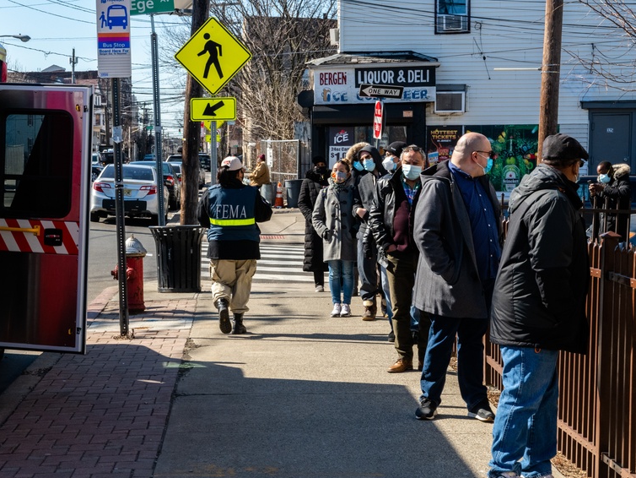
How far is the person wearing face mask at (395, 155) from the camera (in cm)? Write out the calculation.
Endpoints: (399, 141), (387, 173)
Real size ≈ 31.1 cm
Size in pixels = √((399 - 387)² + (173 - 141)²) = 34 px
Focal length ≈ 1010 px
Distance = focal length × real size / size in pixels = 1010 × 31.1 / 34 = 923.9 cm
